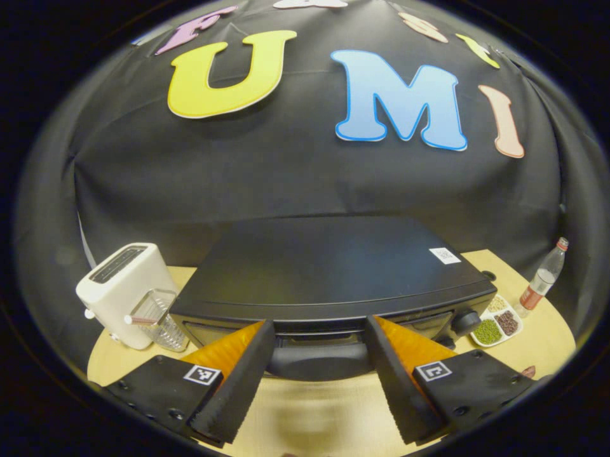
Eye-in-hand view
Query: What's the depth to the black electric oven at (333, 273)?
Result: That's 7.8 inches.
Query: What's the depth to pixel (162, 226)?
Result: That's 18.9 inches.
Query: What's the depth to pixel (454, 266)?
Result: That's 7.1 inches.
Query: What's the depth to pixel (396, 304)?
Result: That's 5.7 inches.
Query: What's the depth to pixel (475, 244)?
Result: That's 19.5 inches.
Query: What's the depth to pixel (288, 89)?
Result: That's 13.3 inches.
